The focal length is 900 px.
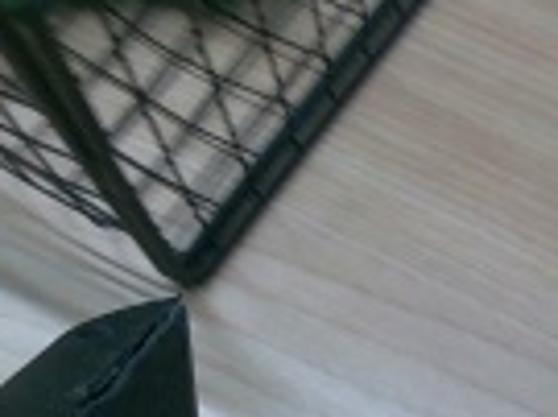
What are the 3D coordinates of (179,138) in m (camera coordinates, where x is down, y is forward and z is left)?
(-0.014, 0.189, 0.018)

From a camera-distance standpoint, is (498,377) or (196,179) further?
(196,179)

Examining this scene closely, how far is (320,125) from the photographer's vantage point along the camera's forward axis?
184 mm

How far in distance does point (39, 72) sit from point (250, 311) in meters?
0.07

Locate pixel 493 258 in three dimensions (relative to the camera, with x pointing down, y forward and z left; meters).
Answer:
(0.009, 0.165, -0.040)

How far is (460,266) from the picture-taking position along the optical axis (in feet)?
0.54

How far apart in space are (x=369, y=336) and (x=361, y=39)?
0.07 metres

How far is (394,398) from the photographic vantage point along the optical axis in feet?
0.51

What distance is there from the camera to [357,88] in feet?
0.62

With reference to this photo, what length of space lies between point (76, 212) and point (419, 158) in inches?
2.62

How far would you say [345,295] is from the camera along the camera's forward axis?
16.6cm

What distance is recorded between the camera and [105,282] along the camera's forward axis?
0.18 meters

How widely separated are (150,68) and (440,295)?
0.08 meters

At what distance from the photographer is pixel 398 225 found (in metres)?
0.17

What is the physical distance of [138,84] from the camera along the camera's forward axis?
7.68 inches

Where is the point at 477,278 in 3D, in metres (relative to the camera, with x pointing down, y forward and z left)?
(0.013, 0.163, -0.037)

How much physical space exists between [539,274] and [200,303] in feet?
0.20

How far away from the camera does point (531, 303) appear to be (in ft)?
0.52
